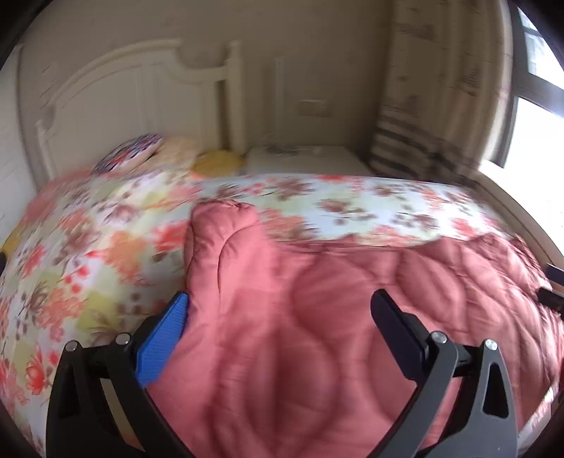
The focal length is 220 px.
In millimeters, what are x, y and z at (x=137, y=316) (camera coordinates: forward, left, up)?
(193, 163, -97)

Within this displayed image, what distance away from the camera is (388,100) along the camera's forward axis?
28.50 inches

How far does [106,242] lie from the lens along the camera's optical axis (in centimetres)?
23.9

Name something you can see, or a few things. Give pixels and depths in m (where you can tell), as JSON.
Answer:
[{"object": "pillows", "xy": [141, 159], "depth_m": 0.697}, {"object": "floral sheet", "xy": [88, 254]}, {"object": "headboard", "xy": [134, 116], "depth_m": 0.824}, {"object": "pink quilt", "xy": [317, 335]}]

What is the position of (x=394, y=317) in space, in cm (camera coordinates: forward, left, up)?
(8.6, -5.3, -4.1)

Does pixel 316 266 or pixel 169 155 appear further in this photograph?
pixel 169 155

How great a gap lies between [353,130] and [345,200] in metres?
0.875

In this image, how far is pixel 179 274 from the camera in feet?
0.806

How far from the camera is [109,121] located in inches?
31.43

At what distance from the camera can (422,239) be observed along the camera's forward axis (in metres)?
0.302

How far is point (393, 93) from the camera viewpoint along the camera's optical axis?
2.256 ft

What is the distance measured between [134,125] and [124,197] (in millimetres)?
886

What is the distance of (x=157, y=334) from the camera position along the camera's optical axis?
0.072m

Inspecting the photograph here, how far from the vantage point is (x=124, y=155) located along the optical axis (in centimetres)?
65.3

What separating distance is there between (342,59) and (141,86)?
39.90 inches

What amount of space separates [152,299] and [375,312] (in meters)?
0.232

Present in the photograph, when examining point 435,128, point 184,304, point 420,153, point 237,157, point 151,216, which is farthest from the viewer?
point 237,157
